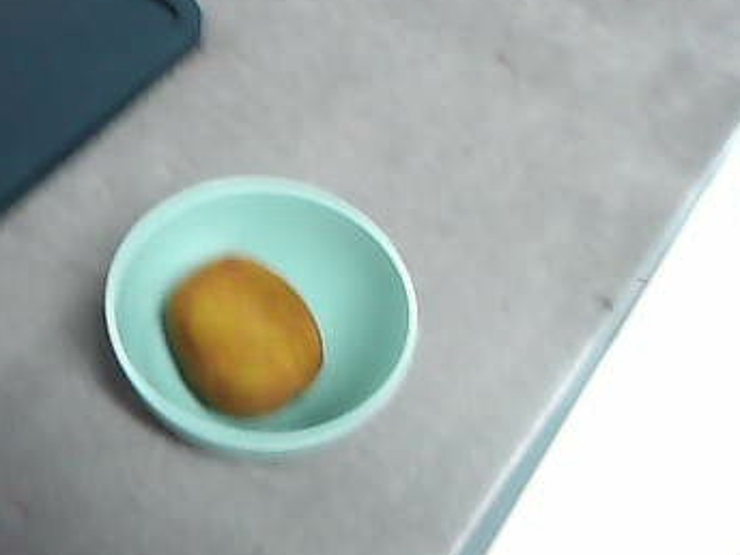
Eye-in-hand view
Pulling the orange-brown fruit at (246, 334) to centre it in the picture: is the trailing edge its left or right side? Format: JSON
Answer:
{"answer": "left"}
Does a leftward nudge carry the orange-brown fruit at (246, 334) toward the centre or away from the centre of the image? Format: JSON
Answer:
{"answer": "away from the centre"}
